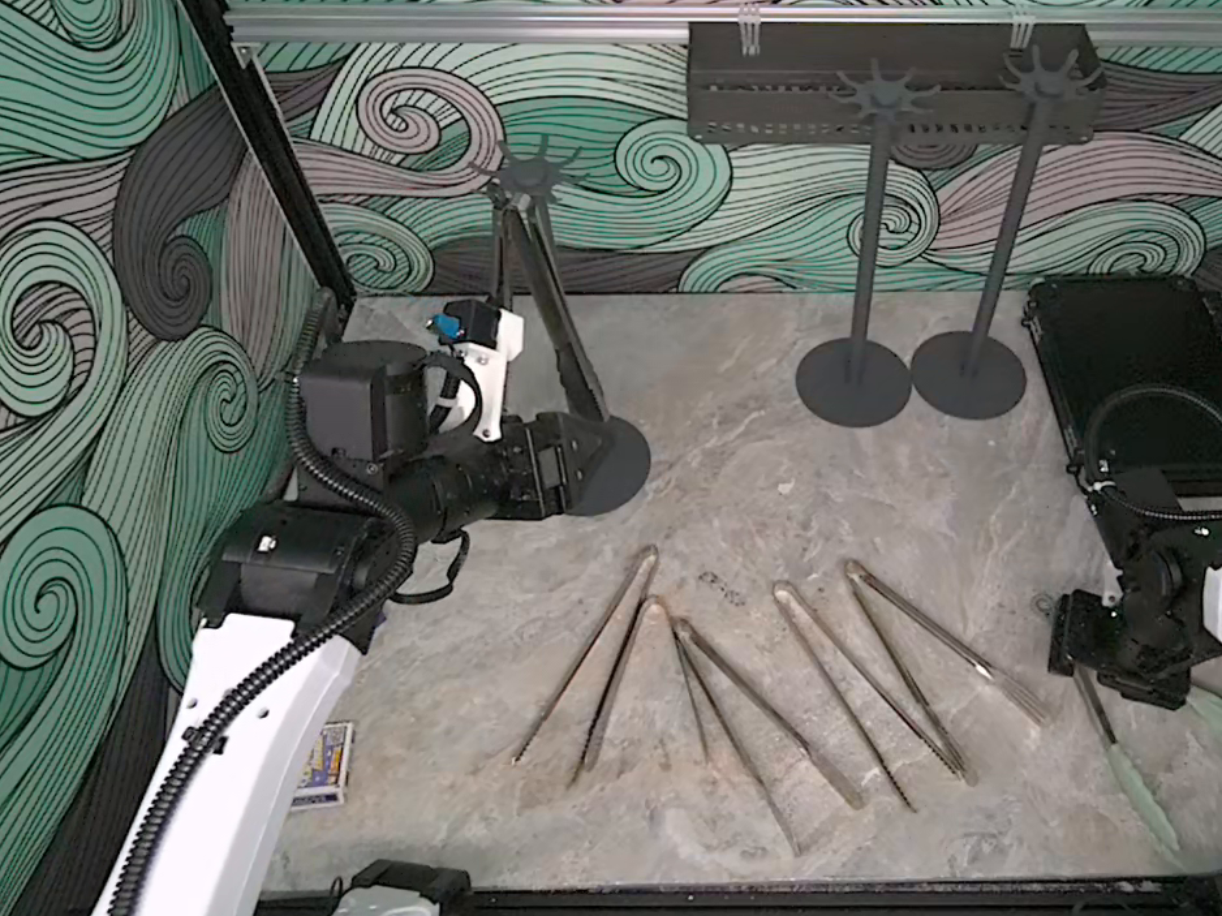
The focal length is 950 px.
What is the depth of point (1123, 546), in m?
0.73
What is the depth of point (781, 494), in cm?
104.8
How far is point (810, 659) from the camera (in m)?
0.92
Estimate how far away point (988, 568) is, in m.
0.99
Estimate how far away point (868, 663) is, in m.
0.92
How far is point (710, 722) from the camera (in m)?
0.88
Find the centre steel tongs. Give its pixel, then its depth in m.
(726, 701), 0.896 m
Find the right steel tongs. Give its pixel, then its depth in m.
(791, 627), 0.942 m
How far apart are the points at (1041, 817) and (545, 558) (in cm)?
53.7
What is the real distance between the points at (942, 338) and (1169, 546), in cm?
58.2
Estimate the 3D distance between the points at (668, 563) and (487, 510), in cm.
41.1
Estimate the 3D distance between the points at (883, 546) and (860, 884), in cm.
32.3
